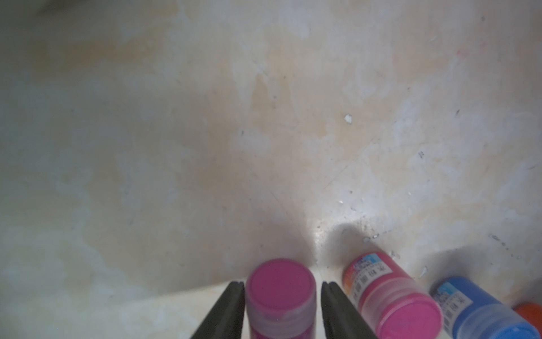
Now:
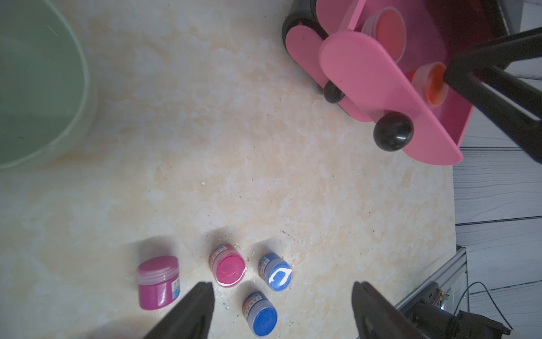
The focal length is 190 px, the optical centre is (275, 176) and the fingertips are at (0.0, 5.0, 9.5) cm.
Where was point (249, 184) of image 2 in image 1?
[447, 125]
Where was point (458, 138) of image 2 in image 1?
out of view
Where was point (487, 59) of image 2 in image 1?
out of view
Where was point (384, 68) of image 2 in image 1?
out of view
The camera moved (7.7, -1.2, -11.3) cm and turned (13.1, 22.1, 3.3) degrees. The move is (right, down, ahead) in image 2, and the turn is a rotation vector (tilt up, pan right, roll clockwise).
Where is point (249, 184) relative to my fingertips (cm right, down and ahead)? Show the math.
In image 1: (447, 125)
Lens distortion: small
With the camera's turn undone = (447, 125) rotated by (-13.1, -22.1, -3.3) degrees = (340, 170)
Shift in x = 340 − 249 = 91 px
Pixels from centre = 340 − 275 = 65 px
Depth = (focal length × move right − pixels from centre × move ahead) / shift = (190 × 7.7 − 65 × (-11.3)) / 91 = (1463 − (-734.5)) / 91 = 2197.5 / 91 = 24.1 cm
Right of the camera ≈ -3.4 cm
Down from the camera ≈ 0.9 cm
Offset = (right, down, depth) − fingertips = (-3.4, 0.9, 24.1) − (0.0, 5.0, 9.5) = (-3.4, -4.1, 14.6) cm
Between the fingers? no
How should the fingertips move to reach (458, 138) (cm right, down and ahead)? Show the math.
In image 1: out of view, so can't triangulate
Depth by eye ≈ 18.8 cm
Right of the camera ≈ 18.1 cm
Down from the camera ≈ -3.6 cm
Offset = (right, down, depth) − fingertips = (18.1, -3.6, 18.8) − (0.0, 5.0, 9.5) = (18.1, -8.6, 9.3) cm
Between the fingers? no
